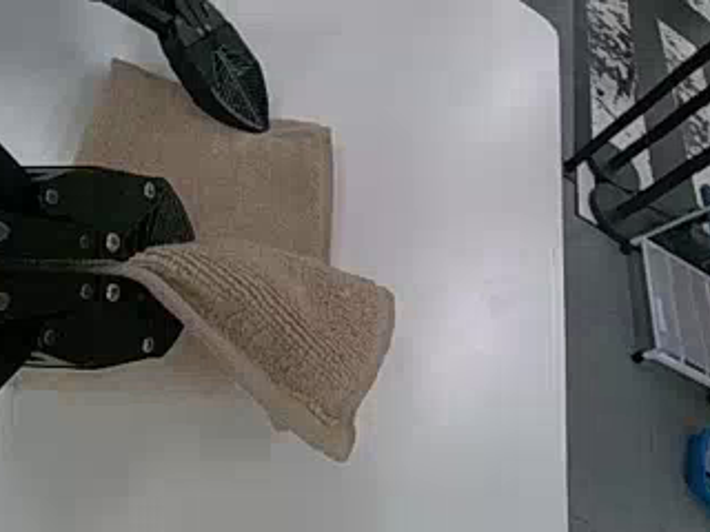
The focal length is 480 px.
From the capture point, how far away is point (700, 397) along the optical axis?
5.858 feet

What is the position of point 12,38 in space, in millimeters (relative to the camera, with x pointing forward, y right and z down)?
(347, -248, -165)

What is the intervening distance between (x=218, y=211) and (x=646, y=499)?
1.67 m

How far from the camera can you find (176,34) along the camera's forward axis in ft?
1.08

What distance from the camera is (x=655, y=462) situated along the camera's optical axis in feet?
5.06

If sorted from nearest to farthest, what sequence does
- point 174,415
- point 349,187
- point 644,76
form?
point 174,415 < point 349,187 < point 644,76

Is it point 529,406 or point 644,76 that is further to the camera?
point 644,76

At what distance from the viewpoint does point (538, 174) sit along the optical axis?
53.8 cm

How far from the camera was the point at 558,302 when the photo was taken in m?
0.45

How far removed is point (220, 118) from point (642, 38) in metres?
3.95

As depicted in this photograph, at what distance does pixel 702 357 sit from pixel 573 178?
869 mm

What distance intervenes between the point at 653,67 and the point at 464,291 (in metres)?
3.62

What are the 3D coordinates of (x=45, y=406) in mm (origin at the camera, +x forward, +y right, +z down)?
(257, -166, 76)

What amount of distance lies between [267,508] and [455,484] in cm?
13.1

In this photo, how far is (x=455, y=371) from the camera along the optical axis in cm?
37.3

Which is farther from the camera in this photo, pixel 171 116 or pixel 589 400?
pixel 589 400

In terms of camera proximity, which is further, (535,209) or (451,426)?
(535,209)

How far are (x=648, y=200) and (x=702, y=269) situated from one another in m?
0.46

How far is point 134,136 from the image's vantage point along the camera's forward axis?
33.2 centimetres

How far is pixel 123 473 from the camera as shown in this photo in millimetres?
257

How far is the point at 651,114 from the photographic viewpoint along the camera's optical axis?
2.80 metres

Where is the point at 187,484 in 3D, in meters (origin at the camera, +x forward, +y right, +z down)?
(0.267, -0.093, 0.121)

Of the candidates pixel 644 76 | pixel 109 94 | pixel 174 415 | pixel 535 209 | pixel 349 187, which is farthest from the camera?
pixel 644 76
